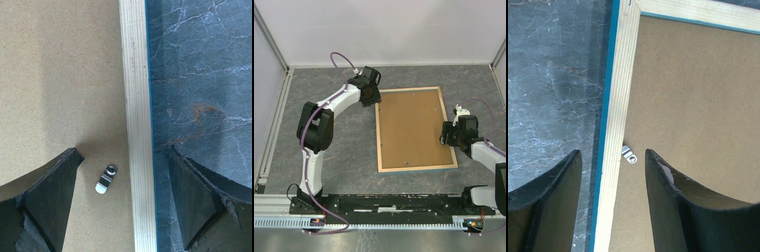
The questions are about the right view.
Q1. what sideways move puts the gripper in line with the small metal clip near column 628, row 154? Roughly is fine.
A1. The off-center distance of the small metal clip near column 628, row 154 from the gripper centerline is 14 millimeters to the right.

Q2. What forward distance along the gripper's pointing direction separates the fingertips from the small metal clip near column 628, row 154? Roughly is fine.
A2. The remaining forward travel before the fingers are even with the small metal clip near column 628, row 154 is 25 millimeters.

